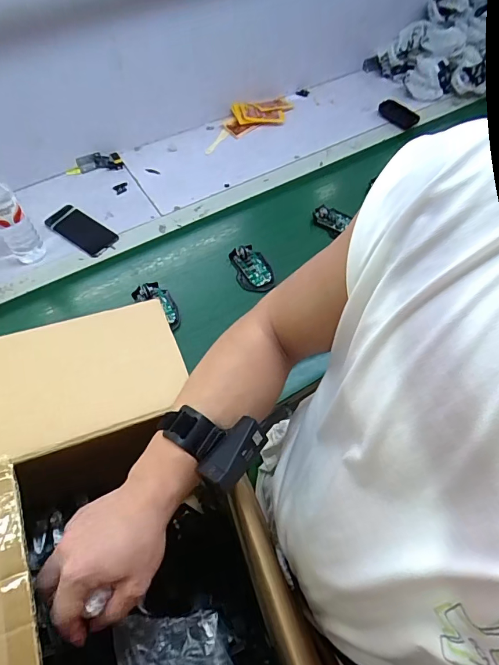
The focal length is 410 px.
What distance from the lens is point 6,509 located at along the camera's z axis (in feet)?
1.14

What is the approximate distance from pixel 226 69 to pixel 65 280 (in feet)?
2.14

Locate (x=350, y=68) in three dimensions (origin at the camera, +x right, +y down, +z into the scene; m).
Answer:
(0.280, -0.736, 1.157)

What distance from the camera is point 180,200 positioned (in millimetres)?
931

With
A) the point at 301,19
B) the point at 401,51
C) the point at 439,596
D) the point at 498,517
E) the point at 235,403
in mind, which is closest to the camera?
the point at 498,517

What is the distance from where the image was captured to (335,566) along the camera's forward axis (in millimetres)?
335

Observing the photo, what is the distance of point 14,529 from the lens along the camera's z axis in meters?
0.34

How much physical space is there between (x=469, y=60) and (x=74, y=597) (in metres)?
1.41

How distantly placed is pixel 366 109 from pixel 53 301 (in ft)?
3.08

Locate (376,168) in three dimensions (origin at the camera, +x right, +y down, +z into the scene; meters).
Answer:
(0.311, -0.402, 1.015)

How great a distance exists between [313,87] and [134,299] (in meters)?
0.80

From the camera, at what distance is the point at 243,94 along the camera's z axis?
107.8 cm

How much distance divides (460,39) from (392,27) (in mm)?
182

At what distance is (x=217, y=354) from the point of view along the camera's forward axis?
0.42 meters

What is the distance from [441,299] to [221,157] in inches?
34.45

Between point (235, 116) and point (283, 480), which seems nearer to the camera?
point (283, 480)

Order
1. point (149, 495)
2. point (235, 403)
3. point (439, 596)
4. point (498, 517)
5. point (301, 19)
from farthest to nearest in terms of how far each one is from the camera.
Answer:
point (301, 19) → point (235, 403) → point (149, 495) → point (439, 596) → point (498, 517)

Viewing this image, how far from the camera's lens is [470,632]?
233 mm

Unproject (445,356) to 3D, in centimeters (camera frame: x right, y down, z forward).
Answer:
(11.1, 1.4, 23.3)

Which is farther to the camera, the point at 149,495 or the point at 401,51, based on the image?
the point at 401,51

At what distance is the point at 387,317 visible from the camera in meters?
0.27

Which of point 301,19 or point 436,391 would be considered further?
point 301,19

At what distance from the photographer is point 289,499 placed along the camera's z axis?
415mm
